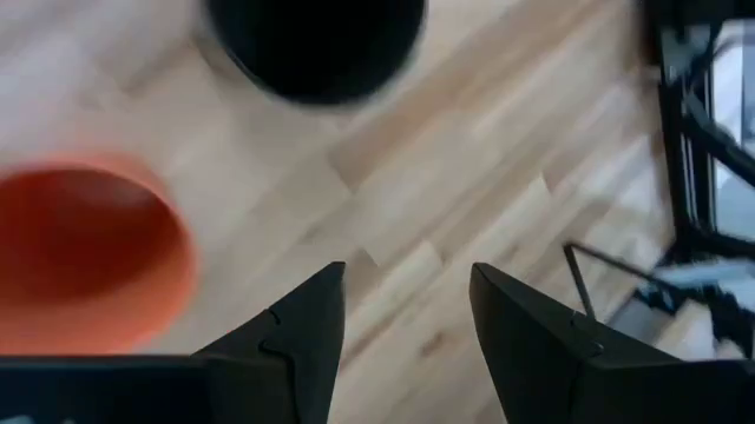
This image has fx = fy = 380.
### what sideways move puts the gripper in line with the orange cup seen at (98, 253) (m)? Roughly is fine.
0.17 metres left

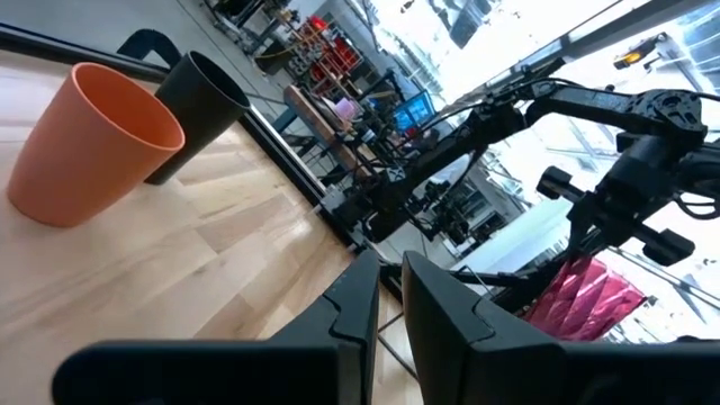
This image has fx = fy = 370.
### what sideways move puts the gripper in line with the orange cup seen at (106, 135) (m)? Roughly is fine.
0.17 metres left

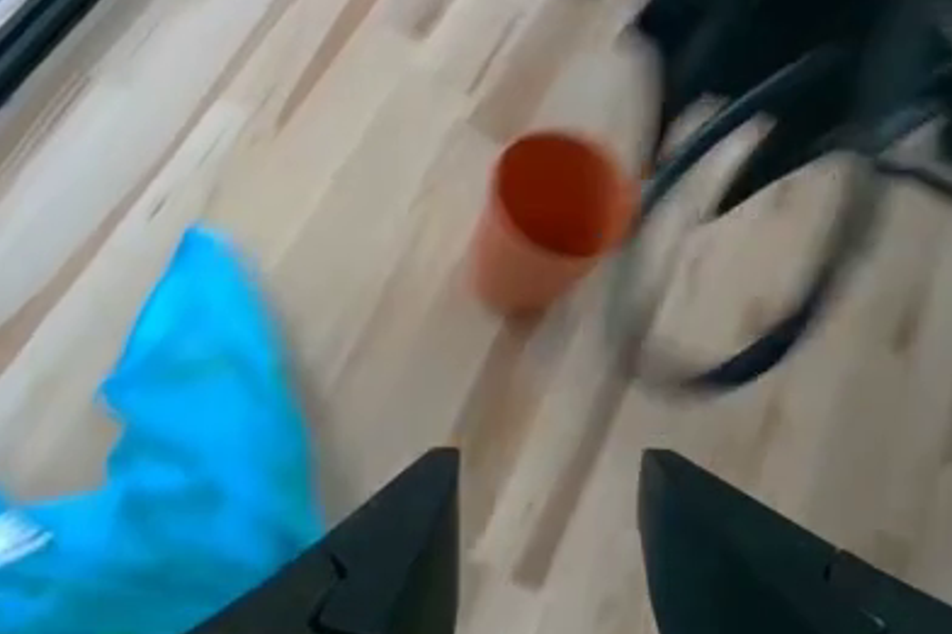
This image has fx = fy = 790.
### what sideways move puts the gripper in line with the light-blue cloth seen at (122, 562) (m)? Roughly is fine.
0.19 metres left

